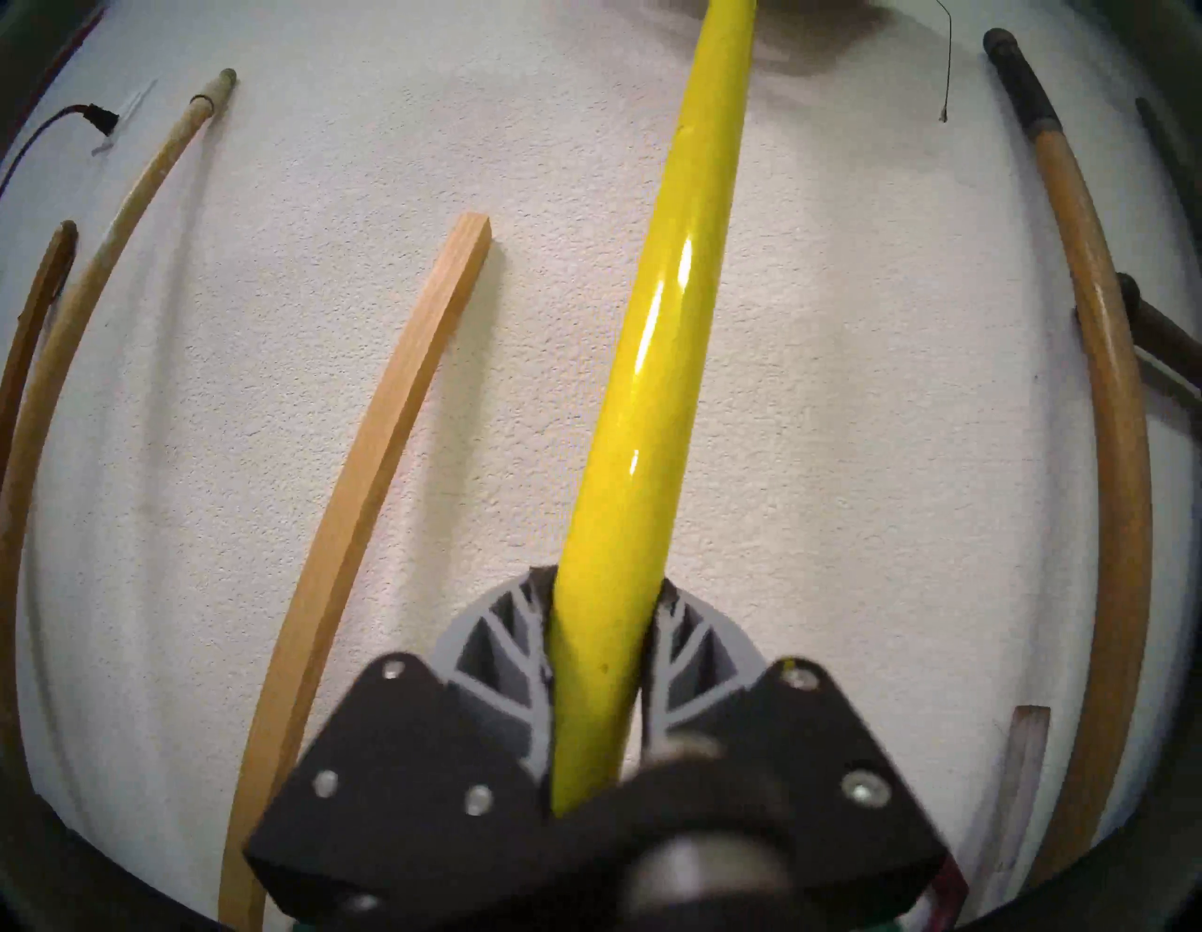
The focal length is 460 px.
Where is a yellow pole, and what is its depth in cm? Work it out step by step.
Pixel: (620, 535)
Edges: (605, 394), (694, 415)
Size in the image = √((694 − 605)² + (415 − 394)²) = 91 px
Real size ≈ 2.3 cm
Depth = focal length × real size ÷ size in the image = 460 × 2.3 ÷ 91 = 11.6 cm
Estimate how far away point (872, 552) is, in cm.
24.9
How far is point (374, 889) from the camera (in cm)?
4.0
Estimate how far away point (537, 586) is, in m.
0.111
